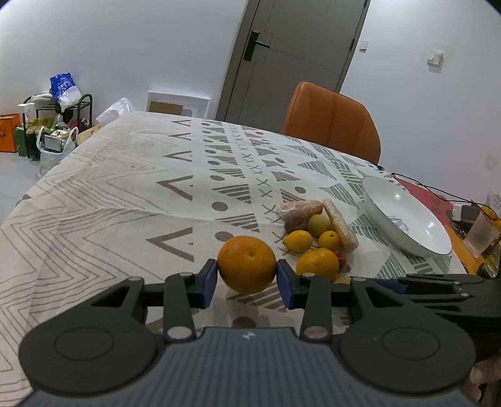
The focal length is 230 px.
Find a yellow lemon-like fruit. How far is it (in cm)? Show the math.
Pixel: (300, 240)
Edge pixels: (289, 249), (308, 233)
Span in pixels = √((308 − 289)² + (249 − 233)²) = 25 px
Actual span ≈ 2.5 cm
Depth = focal length × actual span / span in pixels = 230 × 2.5 / 25 = 23.0 cm
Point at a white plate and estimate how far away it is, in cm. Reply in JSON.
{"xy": [406, 221], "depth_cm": 36.2}
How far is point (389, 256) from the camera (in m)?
0.262
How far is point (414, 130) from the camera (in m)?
0.932
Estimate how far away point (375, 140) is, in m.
0.820
